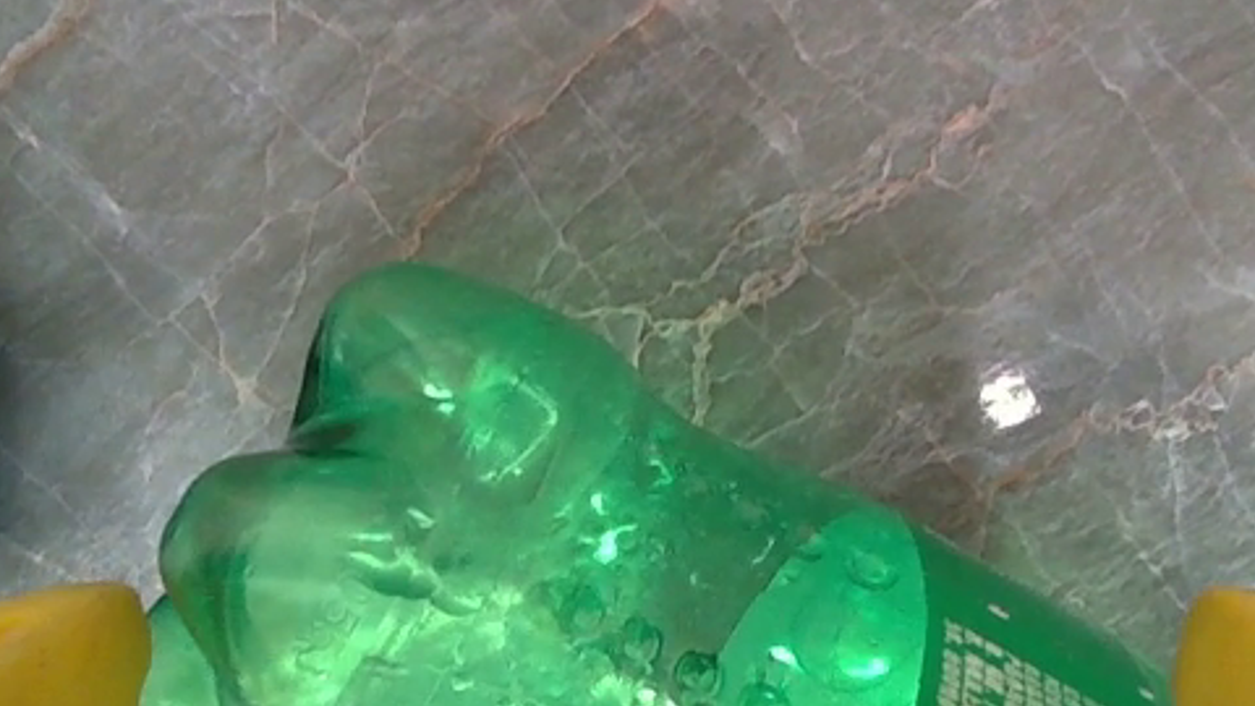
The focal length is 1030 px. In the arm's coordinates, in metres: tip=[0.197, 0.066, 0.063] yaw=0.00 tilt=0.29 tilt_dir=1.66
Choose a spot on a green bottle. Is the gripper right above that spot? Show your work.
Green bottle: at (511, 634)
Where the gripper would land: (668, 637)
Gap right in the picture ≈ -0.013 m
Gap up in the picture ≈ 0.002 m
Picture right, in the arm's axes = (cos(yaw), sin(yaw)) = (cos(0.00), sin(0.00)) = (1.000, 0.000)
Picture up, in the arm's axes = (-sin(yaw), cos(yaw)) = (0.000, 1.000)
Move = gap right × picture right + gap up × picture up = -0.013 × (1.000, 0.000) + 0.002 × (0.000, 1.000) = (-0.013, 0.002) m
Goal = tip + move = (0.197, 0.066) + (-0.013, 0.002) = (0.184, 0.068) m
Length of the move = √((-0.013)² + 0.002²) = 0.013 m
Lined up (within 0.02 m)? 0.013 < 0.02, so yes
